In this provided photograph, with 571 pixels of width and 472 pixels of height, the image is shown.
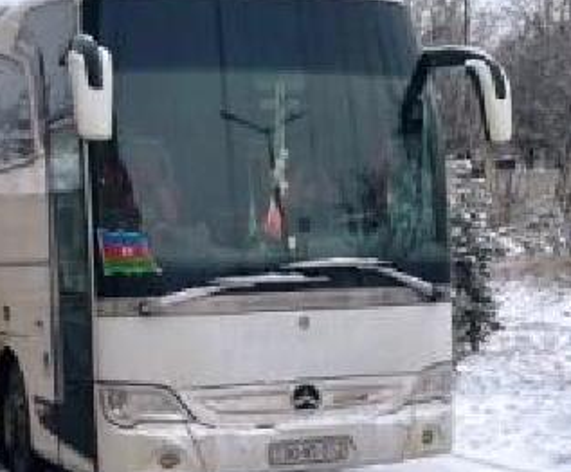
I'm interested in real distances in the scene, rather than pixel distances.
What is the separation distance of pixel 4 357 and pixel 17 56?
2.26 m

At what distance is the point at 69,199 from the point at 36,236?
0.84 meters

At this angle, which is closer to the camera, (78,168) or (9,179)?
(78,168)

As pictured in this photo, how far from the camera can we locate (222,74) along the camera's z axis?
916 centimetres

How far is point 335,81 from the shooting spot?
30.8ft

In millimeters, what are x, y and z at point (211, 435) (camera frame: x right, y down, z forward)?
(-430, 1162, 8917)

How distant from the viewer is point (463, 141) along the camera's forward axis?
33156mm

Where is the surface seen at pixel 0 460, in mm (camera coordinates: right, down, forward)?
(-2354, 1858, 12740)

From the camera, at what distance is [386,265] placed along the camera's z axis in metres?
9.30

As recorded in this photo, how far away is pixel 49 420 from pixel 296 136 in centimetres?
258

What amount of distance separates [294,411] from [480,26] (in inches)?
1600

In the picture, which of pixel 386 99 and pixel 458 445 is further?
pixel 458 445

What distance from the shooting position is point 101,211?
8.95 metres

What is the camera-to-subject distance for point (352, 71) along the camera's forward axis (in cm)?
946

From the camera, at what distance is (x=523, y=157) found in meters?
37.8

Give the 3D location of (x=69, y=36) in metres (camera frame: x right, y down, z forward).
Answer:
(-1.34, -1.24, 9.52)

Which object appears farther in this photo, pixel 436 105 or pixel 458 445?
pixel 458 445

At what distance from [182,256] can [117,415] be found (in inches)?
39.4

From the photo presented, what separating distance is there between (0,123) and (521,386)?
6.08 metres

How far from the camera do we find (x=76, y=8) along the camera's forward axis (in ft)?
30.8

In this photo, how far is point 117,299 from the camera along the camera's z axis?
29.2ft
